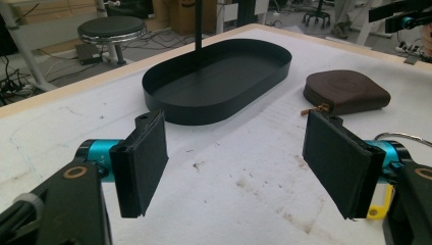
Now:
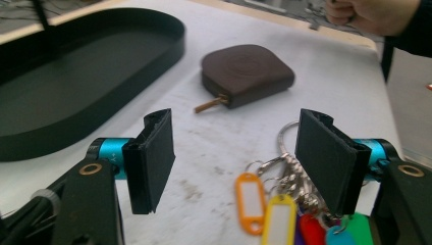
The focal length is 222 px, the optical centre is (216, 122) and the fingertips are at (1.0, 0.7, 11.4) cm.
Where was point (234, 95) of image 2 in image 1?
[335, 105]
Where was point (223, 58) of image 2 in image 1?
[325, 78]
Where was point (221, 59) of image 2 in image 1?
[323, 78]
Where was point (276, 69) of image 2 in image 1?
[372, 90]
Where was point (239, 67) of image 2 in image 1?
[339, 86]
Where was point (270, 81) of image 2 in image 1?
[367, 98]
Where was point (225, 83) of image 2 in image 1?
[327, 95]
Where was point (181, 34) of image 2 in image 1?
[289, 59]
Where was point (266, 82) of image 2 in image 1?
[363, 98]
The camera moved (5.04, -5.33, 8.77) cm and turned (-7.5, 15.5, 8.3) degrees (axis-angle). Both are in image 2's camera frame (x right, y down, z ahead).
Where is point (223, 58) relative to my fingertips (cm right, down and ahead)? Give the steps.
In image 1: (325, 78)
Lens distortion: small
With the camera's turn undone = (325, 78) rotated by (7.5, -15.5, -8.3) degrees = (252, 41)
Shift in x = 252 − 223 = 29 px
Pixels from centre = 252 − 216 = 36 px
Depth = (focal length × move right − pixels from centre × move ahead) ÷ shift = (222 × 5.04 − 36 × 8.77) ÷ 29 = (1118.88 − 315.72) ÷ 29 = 803.16 ÷ 29 = 27.7 cm
Right of the camera = (x − centre x) × depth ÷ focal length = (223 − 216) × 27.7 ÷ 222 = 0.9 cm
Down from the camera = (y − centre y) × depth ÷ focal length = (58 − 122) × 27.7 ÷ 222 = -8.0 cm
From the fingertips = (right, down, depth) − fingertips = (0.9, -8.0, 27.7) − (1.0, 0.7, 11.4) = (-0.1, -8.7, 16.3) cm
Would closing now pinch that exact spot? no
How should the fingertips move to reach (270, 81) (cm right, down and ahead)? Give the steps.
In image 1: (367, 98)
Lens distortion: small
With the camera's turn undone = (367, 98) rotated by (7.5, -15.5, -8.3) degrees = (288, 57)
Shift in y = 57 − 81 = -24 px
Pixels from centre = 57 − 122 = -65 px
Depth = (focal length × move down − pixels from centre × move ahead) ÷ shift = (222 × (-5.33) − (-65) × 8.77) ÷ (-24) = (-1183.26 − (-570.05)) ÷ (-24) = -613.21 ÷ (-24) = 25.6 cm
Right of the camera = (x − centre x) × depth ÷ focal length = (270 − 216) × 25.6 ÷ 222 = 6.2 cm
Down from the camera = (y − centre y) × depth ÷ focal length = (81 − 122) × 25.6 ÷ 222 = -4.7 cm
From the fingertips = (right, down, depth) − fingertips = (6.2, -4.7, 25.6) − (1.0, 0.7, 11.4) = (5.2, -5.4, 14.2) cm
Would closing now pinch that exact spot? no
